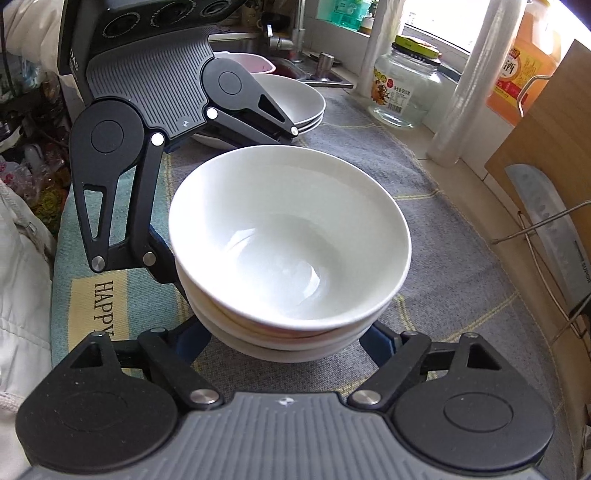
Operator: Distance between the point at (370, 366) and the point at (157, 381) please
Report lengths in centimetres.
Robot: 14.5cm.
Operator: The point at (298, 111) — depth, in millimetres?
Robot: 319mm.
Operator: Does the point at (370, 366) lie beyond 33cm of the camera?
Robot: Nope.
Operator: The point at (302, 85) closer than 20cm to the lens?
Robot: Nope.
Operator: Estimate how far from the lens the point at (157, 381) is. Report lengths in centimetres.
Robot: 7.1cm.
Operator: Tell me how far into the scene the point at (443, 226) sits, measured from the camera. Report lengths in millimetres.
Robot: 262mm.
